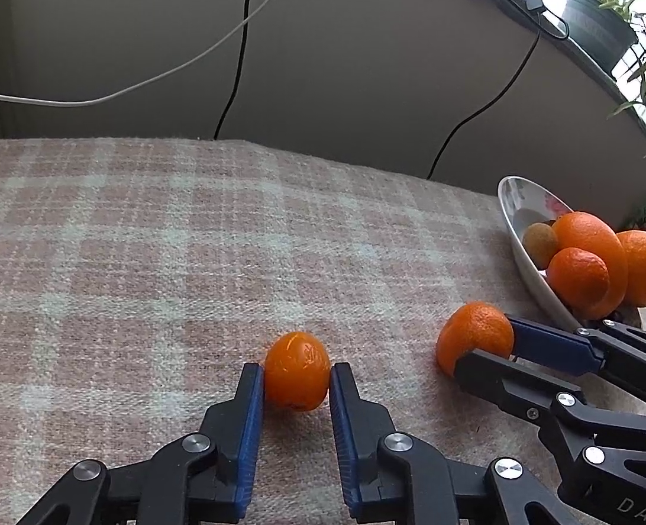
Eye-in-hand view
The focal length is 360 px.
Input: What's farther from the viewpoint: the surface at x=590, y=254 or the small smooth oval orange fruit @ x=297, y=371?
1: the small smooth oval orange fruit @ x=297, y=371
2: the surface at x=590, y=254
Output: 2
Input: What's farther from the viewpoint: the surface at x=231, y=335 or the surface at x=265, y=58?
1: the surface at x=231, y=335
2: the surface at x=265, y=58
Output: 2
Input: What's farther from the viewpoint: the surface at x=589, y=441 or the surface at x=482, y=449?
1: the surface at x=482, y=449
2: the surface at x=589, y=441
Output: 1
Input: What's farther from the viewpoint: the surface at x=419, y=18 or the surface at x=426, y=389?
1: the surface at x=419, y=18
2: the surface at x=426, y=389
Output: 1
